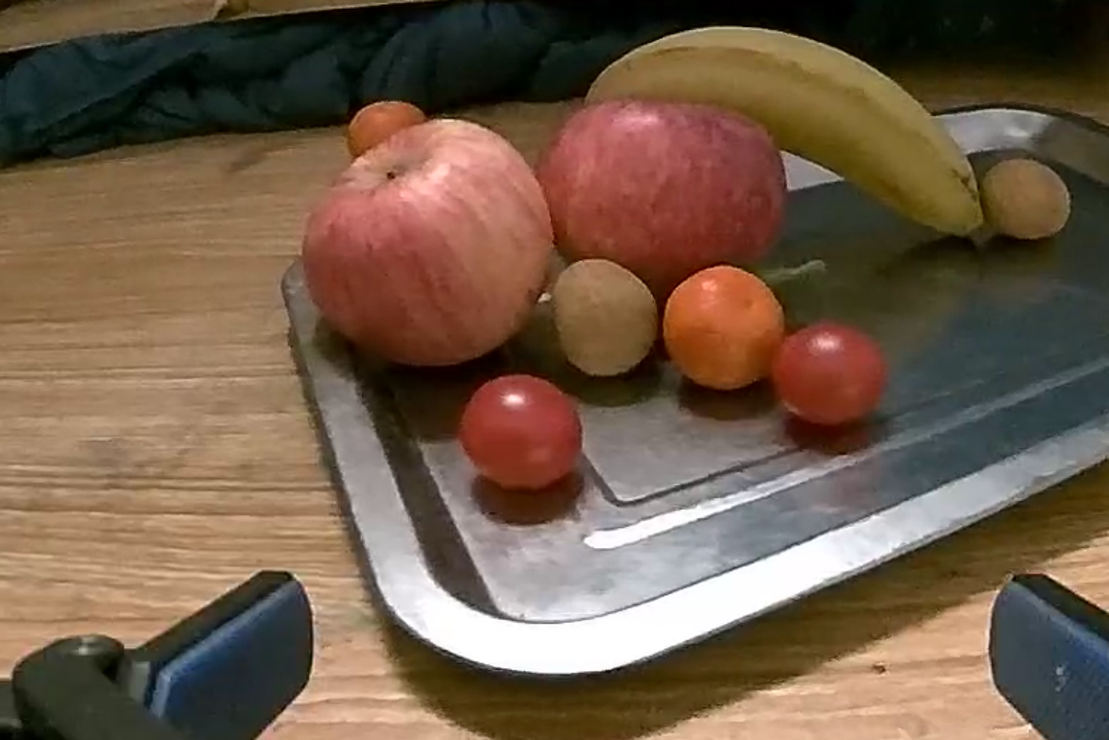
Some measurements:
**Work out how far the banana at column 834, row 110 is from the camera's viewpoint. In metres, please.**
0.304 m

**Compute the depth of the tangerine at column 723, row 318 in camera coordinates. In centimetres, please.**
24.9 cm

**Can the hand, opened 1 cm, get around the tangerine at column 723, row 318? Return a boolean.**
false

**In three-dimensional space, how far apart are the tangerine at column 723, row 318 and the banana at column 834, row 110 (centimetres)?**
9.0 cm

